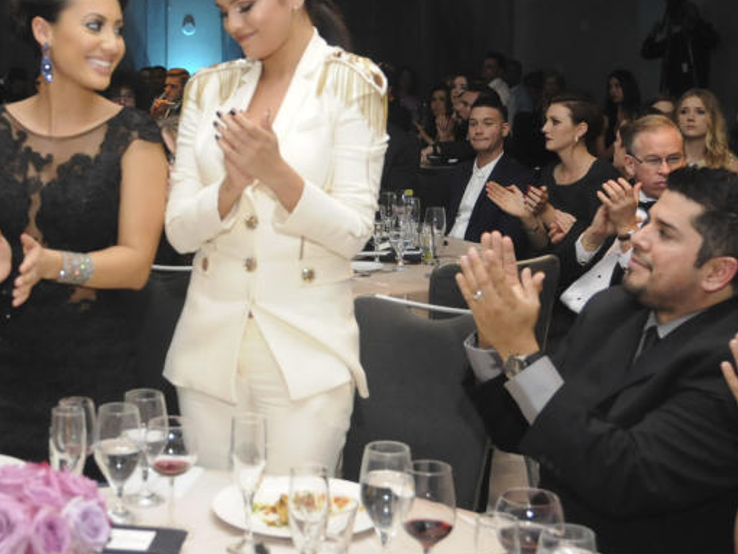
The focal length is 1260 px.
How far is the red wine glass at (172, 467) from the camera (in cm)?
209.0
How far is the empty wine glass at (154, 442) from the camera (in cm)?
213.6
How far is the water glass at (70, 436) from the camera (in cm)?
206.6
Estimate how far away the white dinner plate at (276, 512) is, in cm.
214.1
